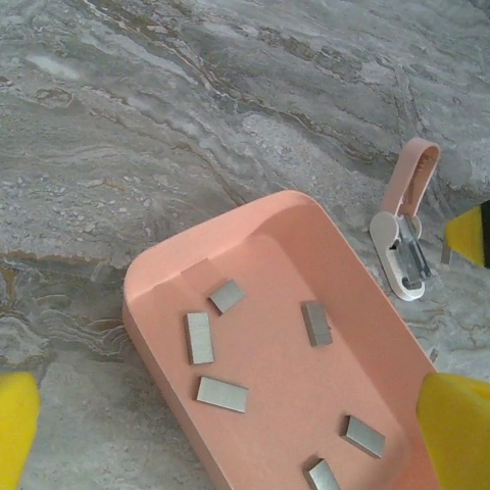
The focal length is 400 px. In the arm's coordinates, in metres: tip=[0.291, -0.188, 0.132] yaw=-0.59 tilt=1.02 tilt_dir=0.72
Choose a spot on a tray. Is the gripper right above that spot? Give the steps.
Tray: pixel (146, 296)
Where the gripper would land: (132, 434)
Offset right in the picture: about -0.002 m
Offset up in the picture: about 0.067 m
Picture right, in the arm's axes = (cos(yaw), sin(yaw)) = (cos(-0.59), sin(-0.59)) = (0.831, -0.556)
Picture up, in the arm's axes = (-sin(yaw), cos(yaw)) = (0.556, 0.831)
Move = offset right * picture right + offset up * picture up = -0.002 * (0.831, -0.556) + 0.067 * (0.556, 0.831) = (0.036, 0.057) m
New position = tip + move = (0.291, -0.188) + (0.036, 0.057) = (0.327, -0.131) m
Distance to move = sqrt(0.036^2 + 0.057^2) = 0.067 m
Lined up (within 0.02 m)? 0.067 >= 0.02, so no
